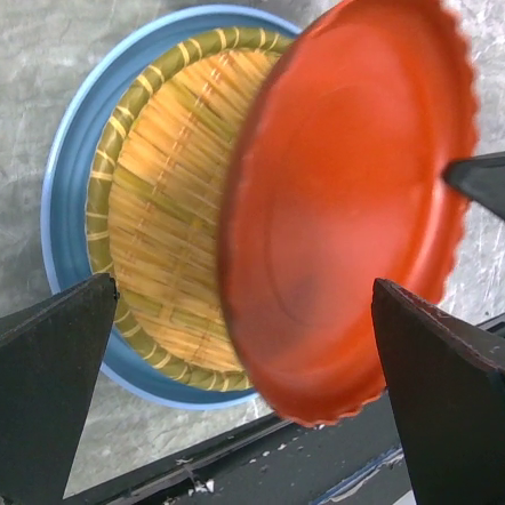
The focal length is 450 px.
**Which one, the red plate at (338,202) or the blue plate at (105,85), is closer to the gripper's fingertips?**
The red plate

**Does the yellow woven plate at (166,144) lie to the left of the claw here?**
Yes

